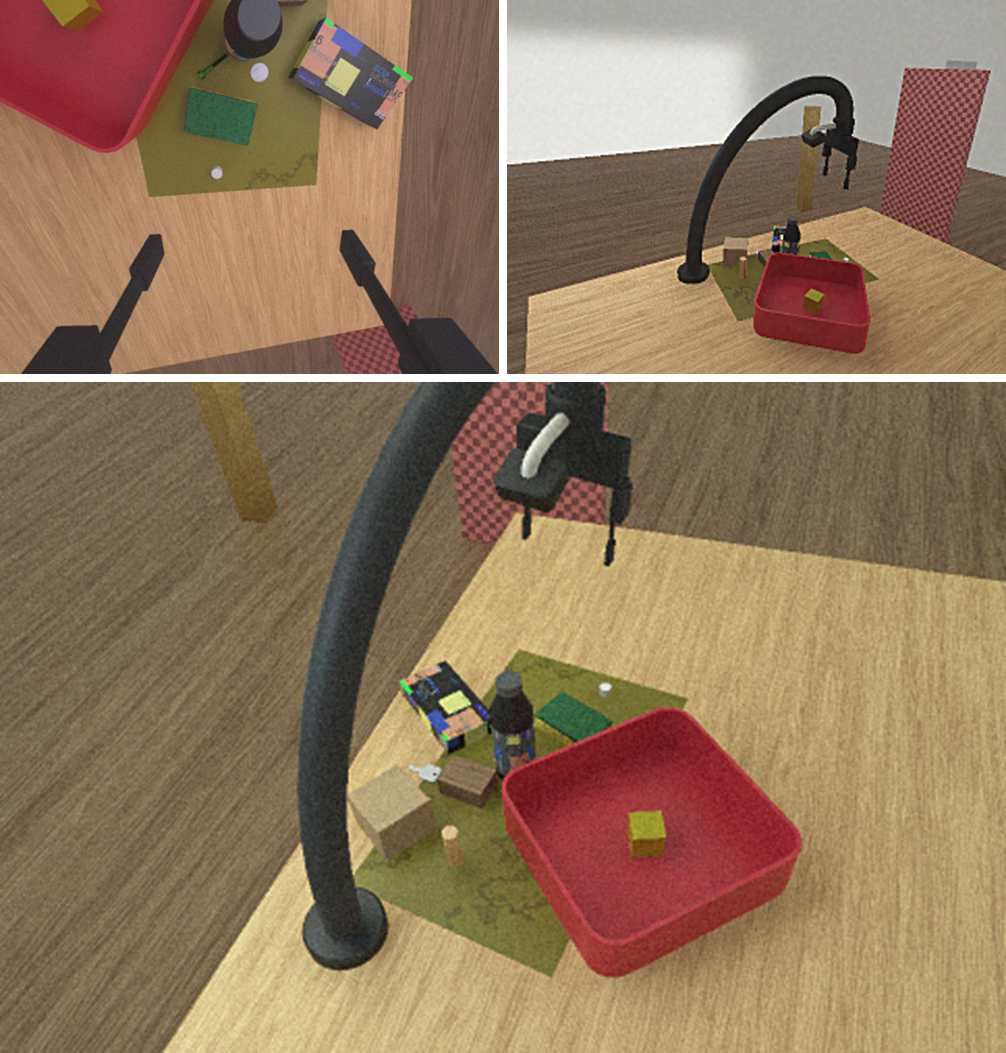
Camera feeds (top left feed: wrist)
I want to know the distance between the gripper fingertips and the bottle. (in cm)
Answer: 15.2
Is the cap at <217, 172> positioned to the left or right of the gripper in this frame?
Answer: left
Checking alignment with the coin at <259, 72>: does the arm go left or right?
Answer: right
whats the distance to the cube at <74, 11> from the gripper fingers
(in cm)
Answer: 30.9
Vertical offset of the bolt w.r.t. gripper axis, tool frame. (in cm) Use signs: + is down.
Answer: -9.0
In the picture from the camera on the wrist, what's the up/down difference between the coin at <259, 72> and the gripper's direction line, in cm? Count down as positive.
Answer: -8.4
